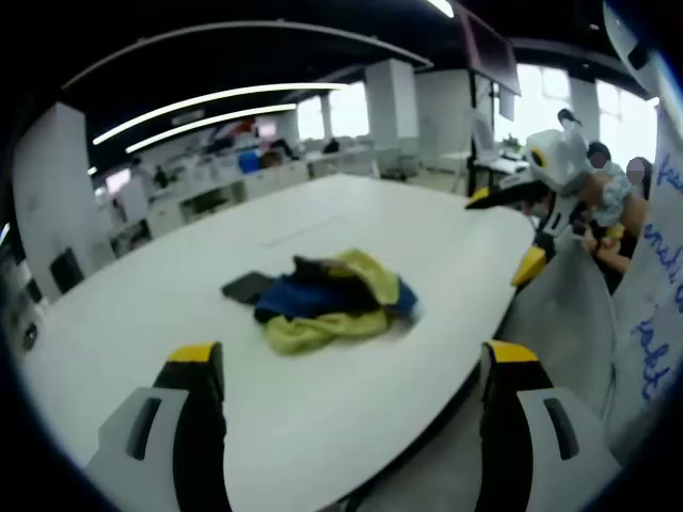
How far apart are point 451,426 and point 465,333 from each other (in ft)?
0.495

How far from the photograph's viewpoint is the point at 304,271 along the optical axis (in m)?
0.372

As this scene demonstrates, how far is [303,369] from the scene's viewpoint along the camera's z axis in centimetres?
27.7

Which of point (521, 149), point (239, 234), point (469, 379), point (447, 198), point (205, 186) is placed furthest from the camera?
point (521, 149)

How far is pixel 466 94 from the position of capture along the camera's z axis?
3.410 metres

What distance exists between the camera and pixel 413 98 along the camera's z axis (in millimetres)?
3853

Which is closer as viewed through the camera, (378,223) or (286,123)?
(378,223)

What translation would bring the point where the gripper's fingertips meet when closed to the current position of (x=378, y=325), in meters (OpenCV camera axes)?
(0.044, 0.061, 0.199)

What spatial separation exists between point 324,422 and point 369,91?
16.934ft

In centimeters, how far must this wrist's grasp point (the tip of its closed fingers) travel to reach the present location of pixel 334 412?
17.1

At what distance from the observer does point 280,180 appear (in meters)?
2.412

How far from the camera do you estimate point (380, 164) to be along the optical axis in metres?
3.467

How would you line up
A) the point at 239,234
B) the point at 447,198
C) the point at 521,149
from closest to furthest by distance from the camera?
1. the point at 239,234
2. the point at 447,198
3. the point at 521,149

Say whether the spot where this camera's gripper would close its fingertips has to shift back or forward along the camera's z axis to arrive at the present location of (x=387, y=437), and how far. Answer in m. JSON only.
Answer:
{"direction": "forward", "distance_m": 0.060}

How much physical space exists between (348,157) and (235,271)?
2.459 m

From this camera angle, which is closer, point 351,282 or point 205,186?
point 351,282

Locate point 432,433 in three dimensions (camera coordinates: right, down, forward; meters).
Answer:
(0.093, 0.206, 0.181)

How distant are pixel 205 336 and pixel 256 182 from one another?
7.392 feet

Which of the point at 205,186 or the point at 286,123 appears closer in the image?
the point at 205,186

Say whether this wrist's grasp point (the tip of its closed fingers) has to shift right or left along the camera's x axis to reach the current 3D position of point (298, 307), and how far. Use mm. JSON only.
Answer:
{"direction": "left", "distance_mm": 75}

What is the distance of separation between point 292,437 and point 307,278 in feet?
0.812

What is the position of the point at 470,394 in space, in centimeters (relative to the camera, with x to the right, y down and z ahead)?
(15.3, 18.4, 21.9)

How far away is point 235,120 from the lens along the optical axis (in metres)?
5.038

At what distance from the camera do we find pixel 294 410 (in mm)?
222

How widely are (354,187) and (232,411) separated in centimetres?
105.2

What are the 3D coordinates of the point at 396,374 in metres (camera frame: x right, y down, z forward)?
(0.060, 0.161, 0.260)

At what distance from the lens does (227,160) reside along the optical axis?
2.095m
